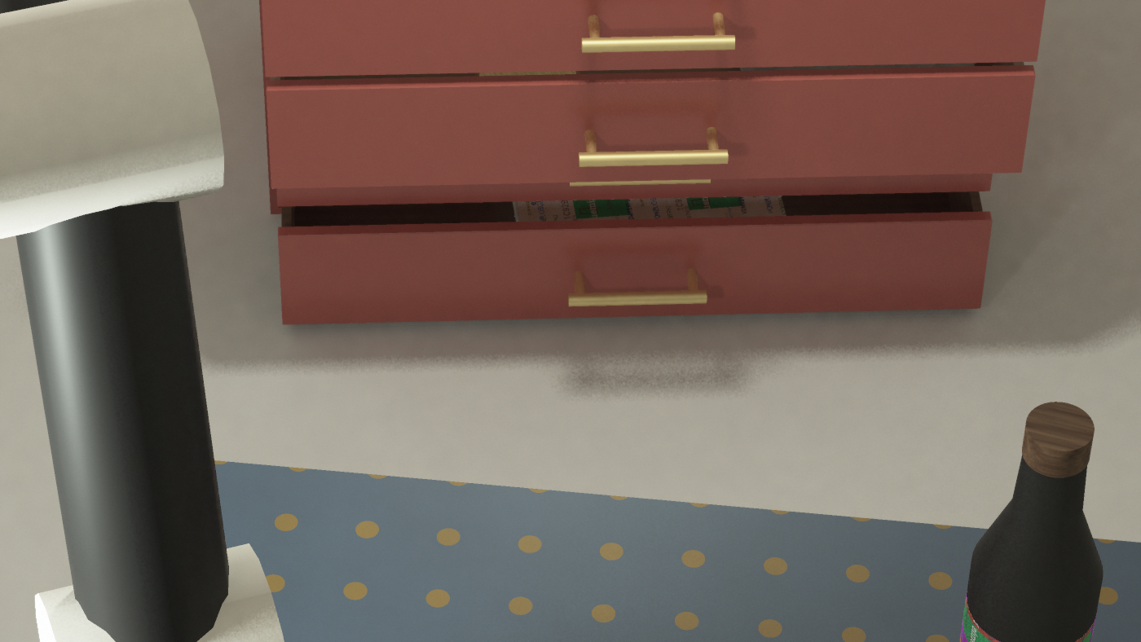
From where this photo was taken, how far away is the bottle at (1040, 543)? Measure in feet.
5.3

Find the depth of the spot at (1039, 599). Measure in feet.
5.4

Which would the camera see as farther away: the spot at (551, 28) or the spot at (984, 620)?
spot at (551, 28)

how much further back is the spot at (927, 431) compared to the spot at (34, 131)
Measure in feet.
5.2

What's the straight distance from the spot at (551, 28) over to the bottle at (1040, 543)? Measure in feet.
3.8

